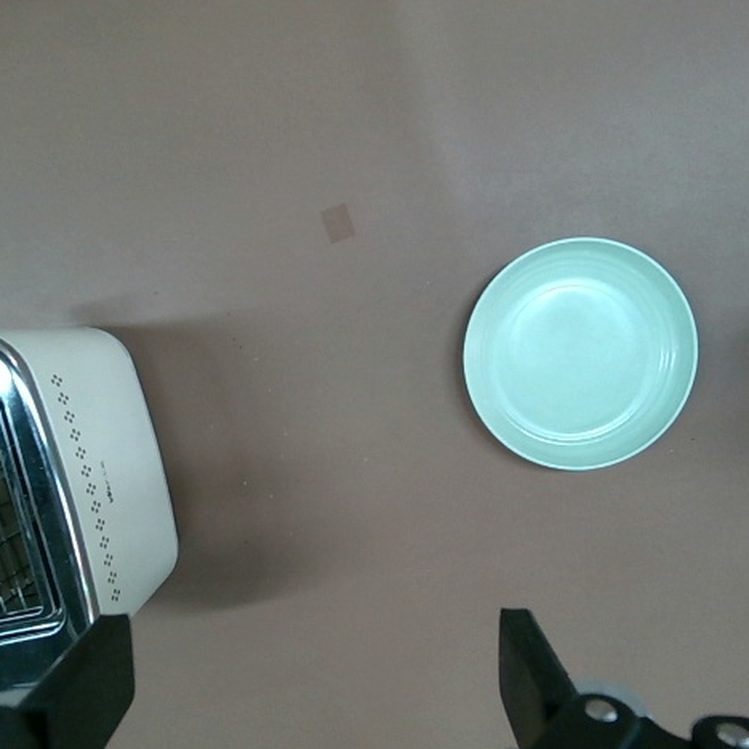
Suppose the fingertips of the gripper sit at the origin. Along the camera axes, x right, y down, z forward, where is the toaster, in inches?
(-7.8, -1.8, 9.3)
